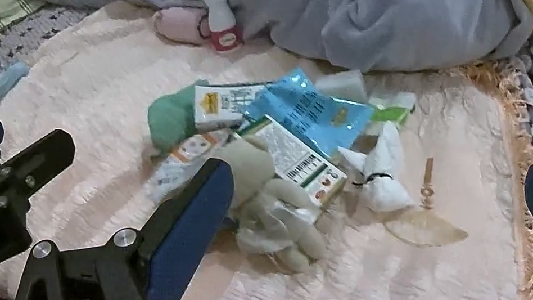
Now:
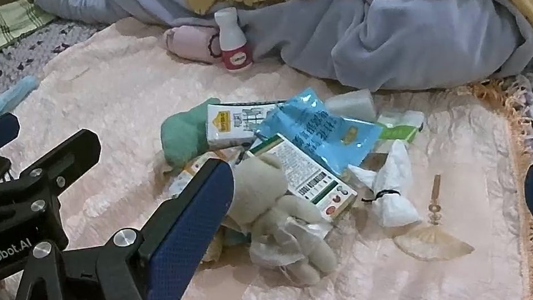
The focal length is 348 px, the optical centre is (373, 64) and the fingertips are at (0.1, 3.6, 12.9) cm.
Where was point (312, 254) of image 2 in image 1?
[301, 240]
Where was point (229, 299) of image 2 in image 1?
[215, 287]
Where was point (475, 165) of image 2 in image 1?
[469, 147]
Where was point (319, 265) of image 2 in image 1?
[308, 251]
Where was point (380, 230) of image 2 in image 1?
[371, 214]
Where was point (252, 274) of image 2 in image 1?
[239, 260]
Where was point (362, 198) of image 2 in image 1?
[352, 182]
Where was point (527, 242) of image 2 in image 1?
[521, 228]
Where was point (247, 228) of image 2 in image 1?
[234, 213]
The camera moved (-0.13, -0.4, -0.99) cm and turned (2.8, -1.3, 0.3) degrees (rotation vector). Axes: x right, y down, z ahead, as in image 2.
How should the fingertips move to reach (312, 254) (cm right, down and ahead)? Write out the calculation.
Match in image 1: (301, 240)
Lens distortion: too large to triangulate
Estimated depth ≈ 24.8 cm
Right of the camera ≈ -4.9 cm
Down from the camera ≈ 15.3 cm
From the fingertips = (right, down, depth) − fingertips = (-4.9, 15.3, 24.8) − (0.1, 3.6, 12.9) = (-5.0, 11.7, 11.9) cm
Is that point where the fingertips would close? no
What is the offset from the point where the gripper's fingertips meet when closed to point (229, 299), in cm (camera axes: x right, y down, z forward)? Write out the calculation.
Match in image 1: (215, 287)
Lens distortion: too large to triangulate
Estimated depth ≈ 22.5 cm
Right of the camera ≈ -12.2 cm
Down from the camera ≈ 19.8 cm
From the fingertips = (right, down, depth) − fingertips = (-12.2, 19.8, 22.5) − (0.1, 3.6, 12.9) = (-12.3, 16.2, 9.6) cm
Is that point where the fingertips would close? no
